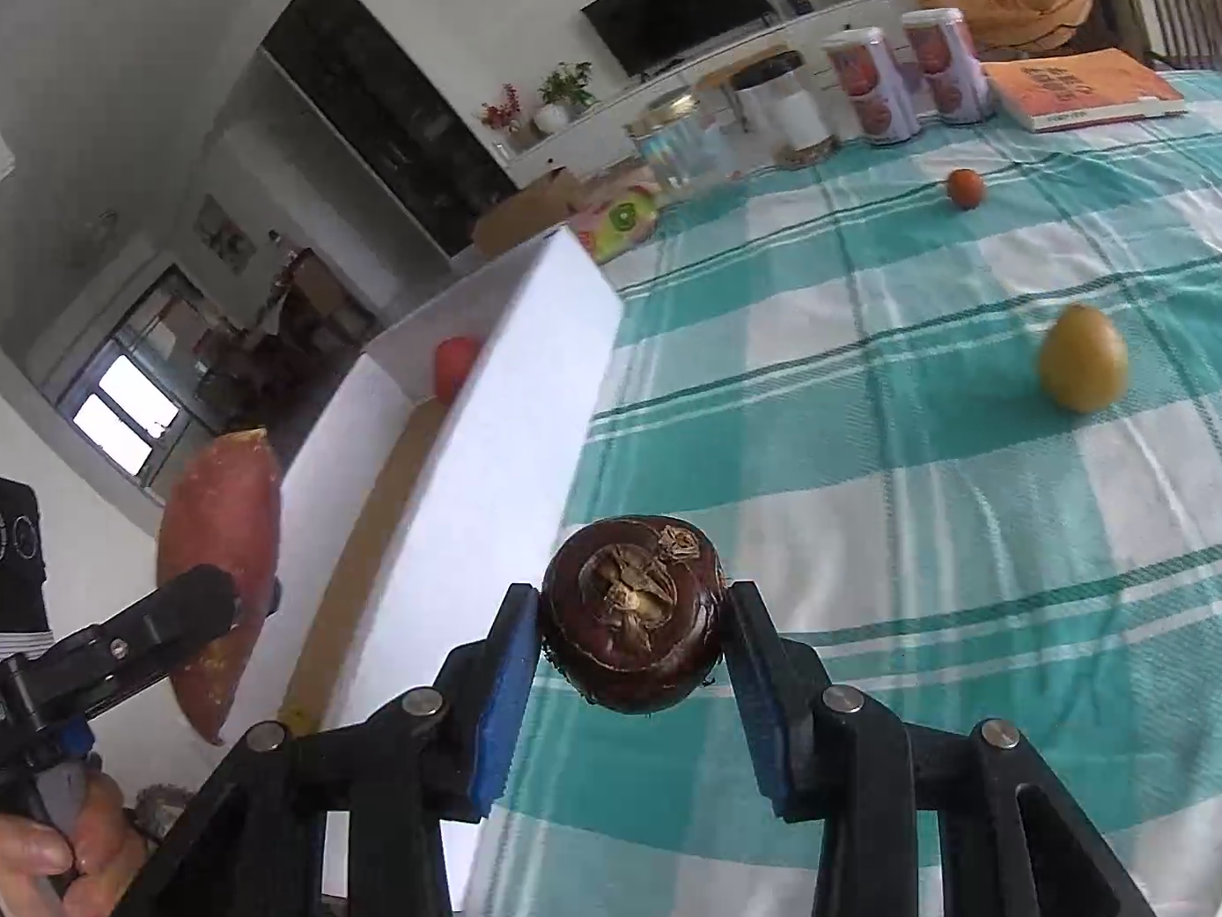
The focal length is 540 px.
1. Would you mind estimating how wide the dark fruit is? No need to be exact.
4 centimeters
2. I want to know how far the dark fruit is from the camera. No need to be exact.
10 centimeters
